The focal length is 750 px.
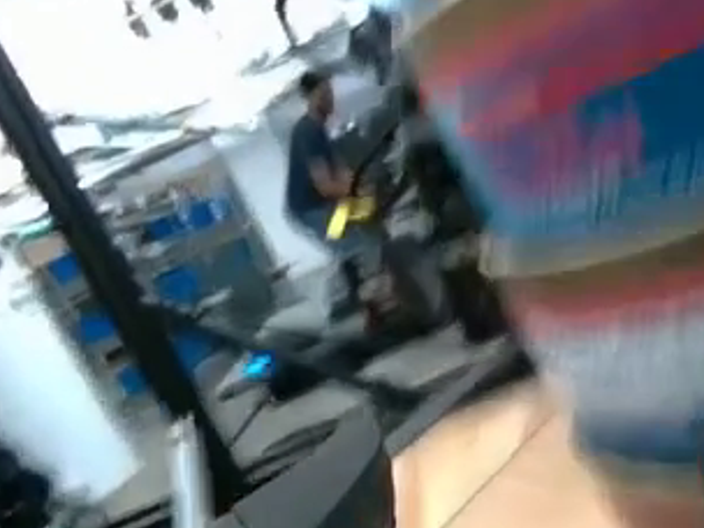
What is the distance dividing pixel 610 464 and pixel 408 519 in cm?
44.6

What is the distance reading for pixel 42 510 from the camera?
893mm

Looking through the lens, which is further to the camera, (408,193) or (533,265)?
(408,193)

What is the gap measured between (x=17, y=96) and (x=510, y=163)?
2.447ft

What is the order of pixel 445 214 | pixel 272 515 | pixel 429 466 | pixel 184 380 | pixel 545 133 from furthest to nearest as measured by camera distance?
pixel 184 380, pixel 429 466, pixel 445 214, pixel 545 133, pixel 272 515

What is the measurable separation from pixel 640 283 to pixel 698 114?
25mm

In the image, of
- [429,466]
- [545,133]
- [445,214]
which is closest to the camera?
[545,133]

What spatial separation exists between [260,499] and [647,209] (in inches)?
2.45

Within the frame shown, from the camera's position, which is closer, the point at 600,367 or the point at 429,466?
the point at 600,367

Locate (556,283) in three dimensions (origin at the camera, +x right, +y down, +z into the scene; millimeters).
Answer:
(32, 3, 114)

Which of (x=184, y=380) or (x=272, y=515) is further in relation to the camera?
(x=184, y=380)

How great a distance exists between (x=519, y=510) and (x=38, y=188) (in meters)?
0.685

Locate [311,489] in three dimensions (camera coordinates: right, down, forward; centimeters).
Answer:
(-0.4, 2.5, 8.2)

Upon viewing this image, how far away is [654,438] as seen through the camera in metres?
0.111

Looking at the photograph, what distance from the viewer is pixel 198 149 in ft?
16.366

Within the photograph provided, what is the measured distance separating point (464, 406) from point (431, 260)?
0.888ft

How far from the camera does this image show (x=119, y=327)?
2.613 ft

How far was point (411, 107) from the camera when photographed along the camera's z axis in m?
0.494

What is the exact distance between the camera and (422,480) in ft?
1.946

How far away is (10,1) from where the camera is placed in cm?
488.1

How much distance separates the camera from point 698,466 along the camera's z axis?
4.16 inches

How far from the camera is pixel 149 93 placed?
16.402ft

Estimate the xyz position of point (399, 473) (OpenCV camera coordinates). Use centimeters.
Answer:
(4.1, 17.8, 62.7)
